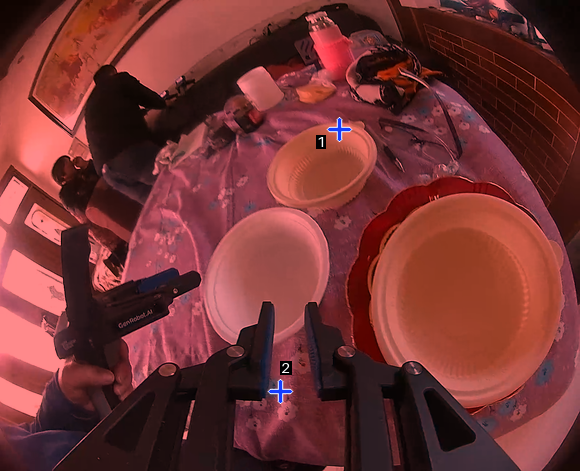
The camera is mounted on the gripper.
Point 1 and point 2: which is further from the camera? point 1
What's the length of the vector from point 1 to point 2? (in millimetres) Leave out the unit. 332
